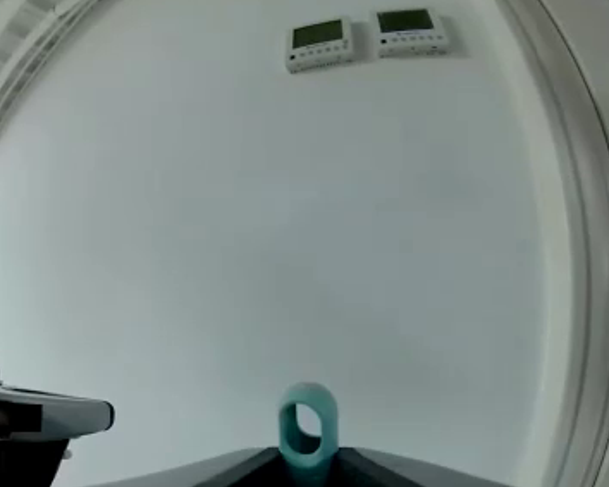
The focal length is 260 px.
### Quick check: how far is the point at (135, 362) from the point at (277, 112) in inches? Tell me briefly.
~15.6 inches

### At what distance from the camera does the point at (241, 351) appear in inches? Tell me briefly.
About 10.8 inches from the camera.

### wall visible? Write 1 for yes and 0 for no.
1

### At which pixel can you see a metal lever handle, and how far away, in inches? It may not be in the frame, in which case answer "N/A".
N/A

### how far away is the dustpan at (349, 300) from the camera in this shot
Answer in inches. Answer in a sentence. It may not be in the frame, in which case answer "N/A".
N/A

